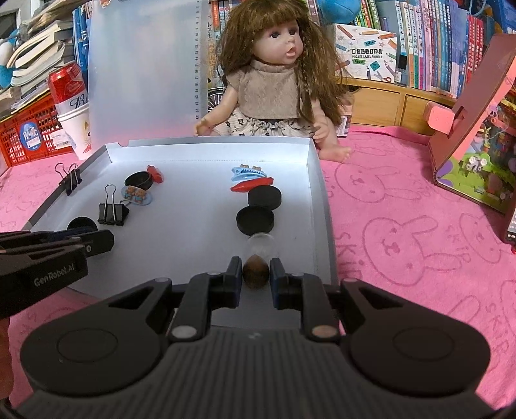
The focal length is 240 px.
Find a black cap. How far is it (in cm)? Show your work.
Location: (264, 195)
Edges: (248, 193), (281, 200)
Size in the image = sqrt((281 - 248)^2 + (200 - 193)^2) = 34 px
Real size: about 3.4 cm
Distance = focal length * real size / size in the image = 240 * 3.4 / 34 = 24.0 cm
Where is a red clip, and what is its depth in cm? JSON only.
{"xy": [156, 176], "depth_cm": 26.4}
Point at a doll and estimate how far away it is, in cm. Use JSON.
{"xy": [278, 61], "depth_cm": 26.4}
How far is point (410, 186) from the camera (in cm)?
25.5
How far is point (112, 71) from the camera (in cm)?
30.5
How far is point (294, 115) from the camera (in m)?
0.308
